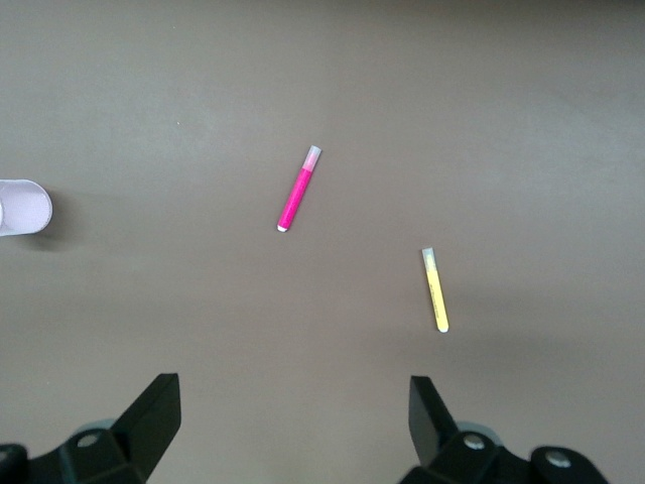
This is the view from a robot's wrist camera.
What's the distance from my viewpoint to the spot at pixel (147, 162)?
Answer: 0.578 m, roughly.
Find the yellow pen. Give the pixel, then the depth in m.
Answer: (435, 290), 0.588 m
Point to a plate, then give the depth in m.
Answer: I don't see the plate anywhere in the frame.
